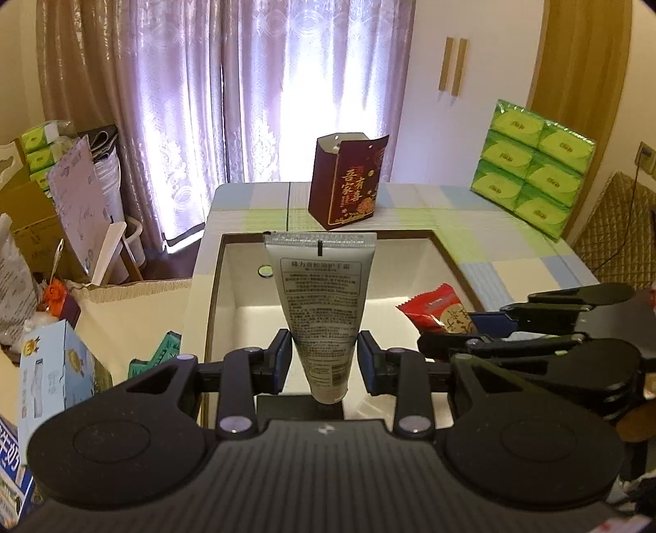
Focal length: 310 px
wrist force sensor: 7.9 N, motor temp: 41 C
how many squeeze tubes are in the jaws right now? There is one tube in the jaws.
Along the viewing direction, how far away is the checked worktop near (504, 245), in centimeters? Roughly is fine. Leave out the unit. 57
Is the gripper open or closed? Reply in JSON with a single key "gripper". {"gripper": "closed"}
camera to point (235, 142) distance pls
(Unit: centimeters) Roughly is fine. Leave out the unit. 121
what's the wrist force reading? The wrist force sensor reads 7.9 N.
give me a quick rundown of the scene It's a cluttered room with a table under a checked cover, and curtains and a white cabinet behind it. A dark red carton and a stack of green packs sit on the table, with a white-lined tray in front holding a red packet. Boxes and other clutter are off to the left, and a second black gripper or arm is on the right.
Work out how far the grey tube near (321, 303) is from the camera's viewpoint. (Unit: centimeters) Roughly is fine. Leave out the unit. 11
